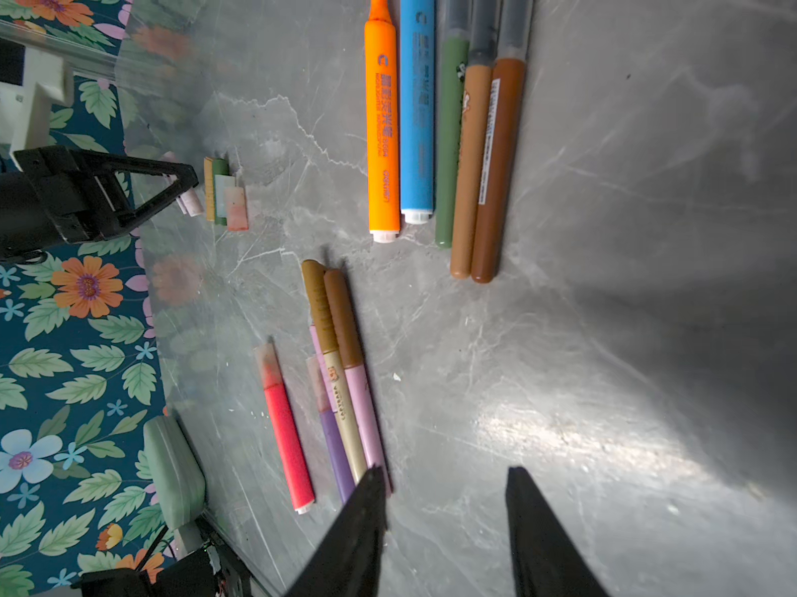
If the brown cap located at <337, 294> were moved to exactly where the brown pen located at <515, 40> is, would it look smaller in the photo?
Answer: no
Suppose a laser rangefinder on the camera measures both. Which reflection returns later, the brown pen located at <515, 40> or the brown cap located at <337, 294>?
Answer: the brown cap
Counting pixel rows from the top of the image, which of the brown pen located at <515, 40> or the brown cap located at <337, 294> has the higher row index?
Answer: the brown cap
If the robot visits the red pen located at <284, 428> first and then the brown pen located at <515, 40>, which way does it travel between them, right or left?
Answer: right
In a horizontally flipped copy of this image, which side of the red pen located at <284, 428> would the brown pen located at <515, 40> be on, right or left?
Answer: left
